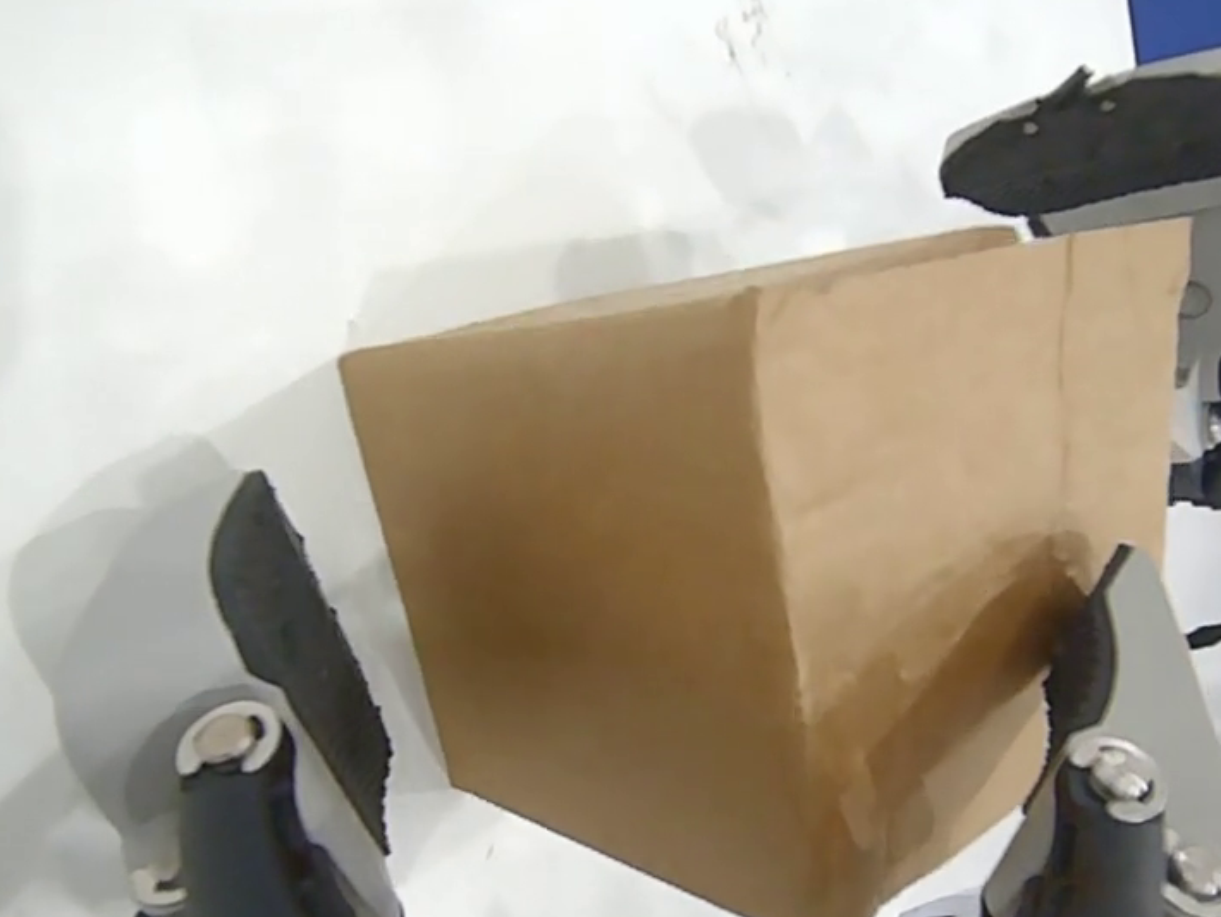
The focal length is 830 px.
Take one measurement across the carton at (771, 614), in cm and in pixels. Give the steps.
Real span: about 12.8 cm
Edge pixels: (424, 678), (1163, 543)
Span in pixels = sqrt((1163 - 424)^2 + (678 - 543)^2) = 751 px
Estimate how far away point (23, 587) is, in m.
0.101
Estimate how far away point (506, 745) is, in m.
0.132
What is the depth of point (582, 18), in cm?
16.5
